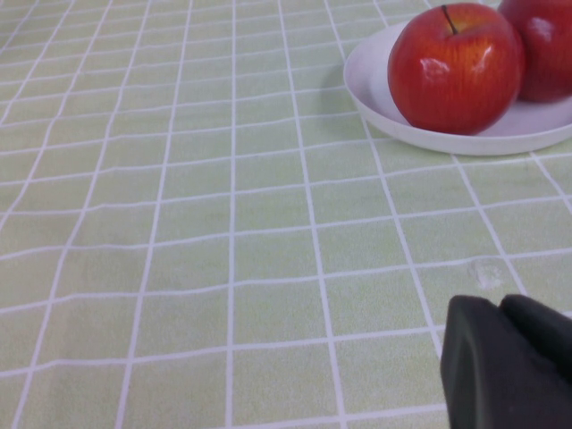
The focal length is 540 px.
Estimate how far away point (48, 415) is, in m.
0.249
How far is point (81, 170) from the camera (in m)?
0.390
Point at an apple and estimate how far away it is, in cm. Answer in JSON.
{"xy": [456, 66], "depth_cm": 30.9}
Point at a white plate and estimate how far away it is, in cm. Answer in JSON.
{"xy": [531, 127], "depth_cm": 35.8}
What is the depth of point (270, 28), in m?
0.527
